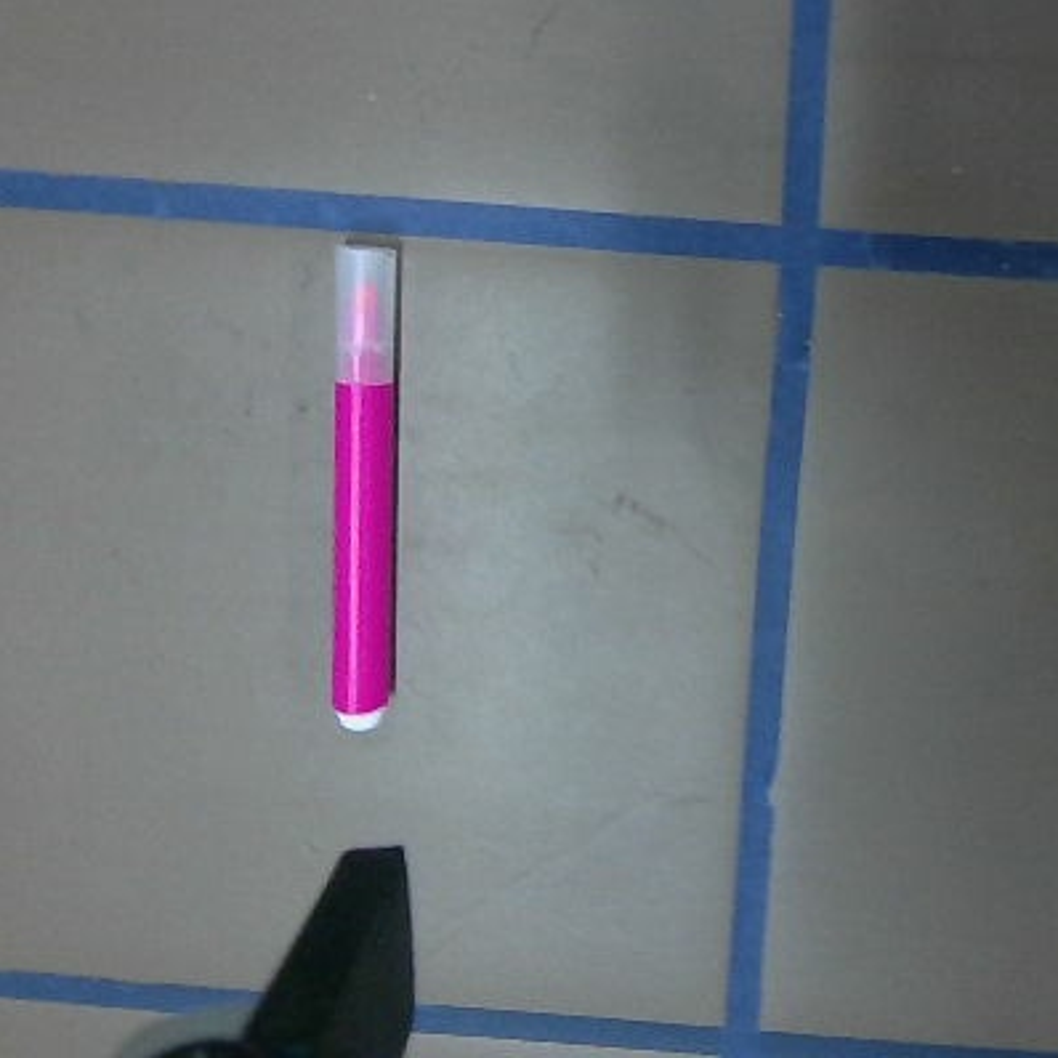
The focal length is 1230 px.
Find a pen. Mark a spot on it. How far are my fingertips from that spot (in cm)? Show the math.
Where the fingertips would meet: pixel (778, 867), depth: about 16.0 cm
Pen: pixel (365, 381), depth: about 32.8 cm
Ahead = object depth - fingertip depth = 32.8 - 16.0 = 16.8 cm
Right of the fingertips: about -9.7 cm
Down from the fingertips: about -6.9 cm
Distance = sqrt(ahead^2 + right^2 + down^2) = sqrt(16.8^2 + (-9.7)^2 + (-6.9)^2) = 20.6 cm
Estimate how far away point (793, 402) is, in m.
0.34
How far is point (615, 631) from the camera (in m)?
0.35
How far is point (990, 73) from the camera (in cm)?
31.8
